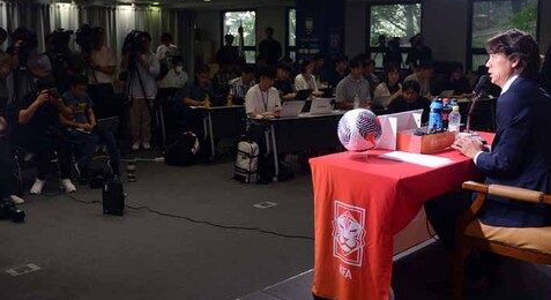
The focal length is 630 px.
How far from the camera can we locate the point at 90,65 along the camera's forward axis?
8.26 m

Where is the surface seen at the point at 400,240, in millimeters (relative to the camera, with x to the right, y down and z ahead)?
(766, 557, 3949)

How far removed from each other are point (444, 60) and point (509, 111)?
34.8ft

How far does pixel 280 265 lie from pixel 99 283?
44.4 inches

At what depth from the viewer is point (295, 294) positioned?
349 cm

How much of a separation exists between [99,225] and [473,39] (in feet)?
32.6

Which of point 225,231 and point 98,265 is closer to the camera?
point 98,265

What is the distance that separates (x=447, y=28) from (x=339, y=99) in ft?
19.4

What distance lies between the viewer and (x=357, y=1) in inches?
564

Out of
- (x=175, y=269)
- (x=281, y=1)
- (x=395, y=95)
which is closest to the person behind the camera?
(x=175, y=269)

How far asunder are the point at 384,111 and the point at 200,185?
2357 millimetres

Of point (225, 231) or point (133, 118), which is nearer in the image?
point (225, 231)

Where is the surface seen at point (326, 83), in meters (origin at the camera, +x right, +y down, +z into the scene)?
(0.86, -1.13, 10.75)

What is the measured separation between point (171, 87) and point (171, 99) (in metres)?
0.24

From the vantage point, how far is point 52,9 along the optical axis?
14490 mm

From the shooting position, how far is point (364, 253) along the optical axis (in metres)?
3.05

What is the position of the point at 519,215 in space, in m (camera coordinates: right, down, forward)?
(1.15, 0.31, 3.05)

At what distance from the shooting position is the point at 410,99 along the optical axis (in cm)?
700

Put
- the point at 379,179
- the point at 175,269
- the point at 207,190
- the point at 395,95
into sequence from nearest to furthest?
1. the point at 379,179
2. the point at 175,269
3. the point at 207,190
4. the point at 395,95

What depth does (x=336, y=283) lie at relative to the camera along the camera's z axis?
10.7ft

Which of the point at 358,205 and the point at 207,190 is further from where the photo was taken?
the point at 207,190

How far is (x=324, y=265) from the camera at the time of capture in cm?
328

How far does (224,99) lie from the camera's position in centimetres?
799
